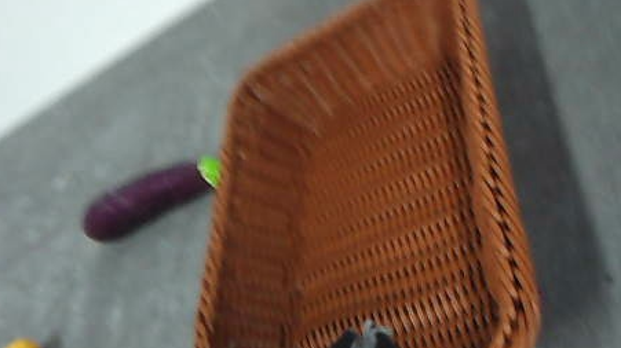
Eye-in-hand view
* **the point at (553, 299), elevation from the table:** 0 centimeters
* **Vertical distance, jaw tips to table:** 18 centimeters
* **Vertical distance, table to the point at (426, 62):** 2 centimeters
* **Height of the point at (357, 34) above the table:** 6 centimeters
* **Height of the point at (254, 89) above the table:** 6 centimeters
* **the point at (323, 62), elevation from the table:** 5 centimeters
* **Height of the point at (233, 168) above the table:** 6 centimeters
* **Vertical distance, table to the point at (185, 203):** 0 centimeters
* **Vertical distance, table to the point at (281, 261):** 2 centimeters
